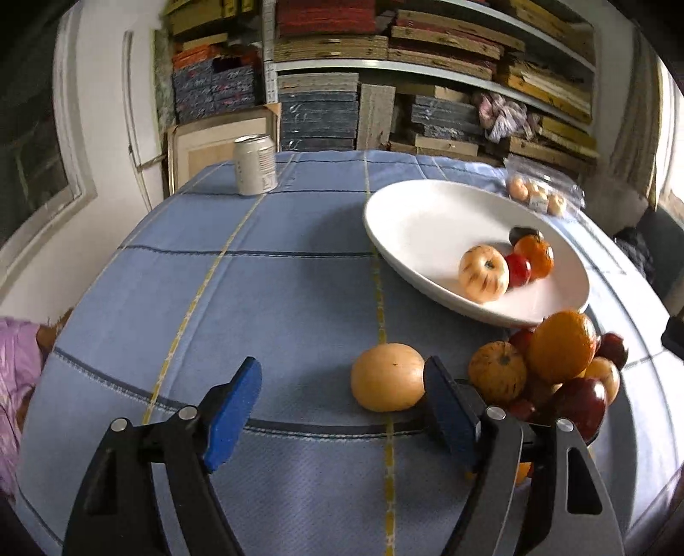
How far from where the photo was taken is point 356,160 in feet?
1.627

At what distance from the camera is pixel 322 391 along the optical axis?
15.3 cm

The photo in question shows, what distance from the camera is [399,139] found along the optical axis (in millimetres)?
1205

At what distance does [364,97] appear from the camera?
1.025 m

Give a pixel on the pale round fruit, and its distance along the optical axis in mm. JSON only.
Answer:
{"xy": [386, 377], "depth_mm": 132}

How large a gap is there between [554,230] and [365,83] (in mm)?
1239

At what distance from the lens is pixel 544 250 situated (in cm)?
19.7

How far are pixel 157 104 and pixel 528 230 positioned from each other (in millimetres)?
1659

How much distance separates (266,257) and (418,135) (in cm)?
121.2

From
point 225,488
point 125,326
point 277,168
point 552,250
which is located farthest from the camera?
point 277,168

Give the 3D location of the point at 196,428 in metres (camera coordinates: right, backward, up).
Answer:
(-0.045, -0.063, -0.042)

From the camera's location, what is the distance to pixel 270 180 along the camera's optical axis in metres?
0.360

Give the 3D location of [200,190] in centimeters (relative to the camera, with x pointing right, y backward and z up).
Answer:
(-25.0, -38.6, 17.6)

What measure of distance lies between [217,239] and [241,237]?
30mm

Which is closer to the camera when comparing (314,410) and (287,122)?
(314,410)

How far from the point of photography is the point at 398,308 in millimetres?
204

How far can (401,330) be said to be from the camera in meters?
0.188

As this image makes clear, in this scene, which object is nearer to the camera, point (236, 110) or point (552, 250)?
point (552, 250)
